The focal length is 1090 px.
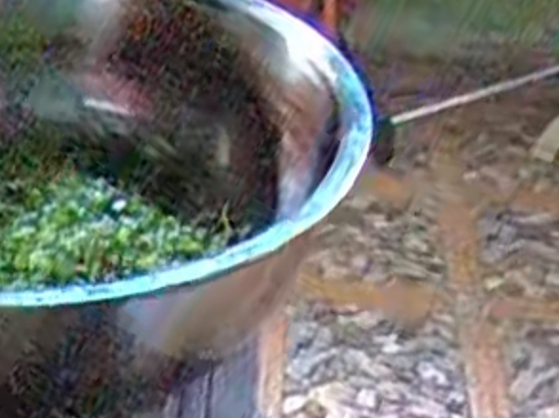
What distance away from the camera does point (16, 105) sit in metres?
0.73

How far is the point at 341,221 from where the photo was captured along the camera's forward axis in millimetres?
2284

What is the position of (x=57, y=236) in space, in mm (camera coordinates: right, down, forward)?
(-134, 17, 654)

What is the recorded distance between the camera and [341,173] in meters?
0.60

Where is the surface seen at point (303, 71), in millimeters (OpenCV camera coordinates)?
(14, -85, 681)

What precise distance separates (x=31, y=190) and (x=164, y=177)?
0.09 metres

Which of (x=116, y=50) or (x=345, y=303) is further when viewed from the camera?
(x=345, y=303)

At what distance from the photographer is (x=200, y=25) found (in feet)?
2.39

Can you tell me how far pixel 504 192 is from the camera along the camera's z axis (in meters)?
2.56

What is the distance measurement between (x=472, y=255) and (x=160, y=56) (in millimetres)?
1811

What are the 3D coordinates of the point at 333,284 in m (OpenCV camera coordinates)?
(0.107, 0.150, 2.203)

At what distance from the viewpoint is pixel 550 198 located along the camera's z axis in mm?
2654

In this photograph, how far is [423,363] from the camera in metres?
2.10

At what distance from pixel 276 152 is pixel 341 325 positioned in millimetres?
1425

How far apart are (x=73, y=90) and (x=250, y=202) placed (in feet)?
0.50

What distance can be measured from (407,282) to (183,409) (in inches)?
70.30

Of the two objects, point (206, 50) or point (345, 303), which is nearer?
point (206, 50)

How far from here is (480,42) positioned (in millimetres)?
2715

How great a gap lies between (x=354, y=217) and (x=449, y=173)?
447 mm

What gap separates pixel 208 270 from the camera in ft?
1.69

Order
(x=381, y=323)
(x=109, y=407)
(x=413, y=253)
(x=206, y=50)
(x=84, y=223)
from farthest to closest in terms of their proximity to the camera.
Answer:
(x=413, y=253)
(x=381, y=323)
(x=206, y=50)
(x=84, y=223)
(x=109, y=407)

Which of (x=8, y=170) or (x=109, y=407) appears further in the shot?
(x=8, y=170)

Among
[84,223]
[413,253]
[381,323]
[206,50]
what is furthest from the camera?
[413,253]
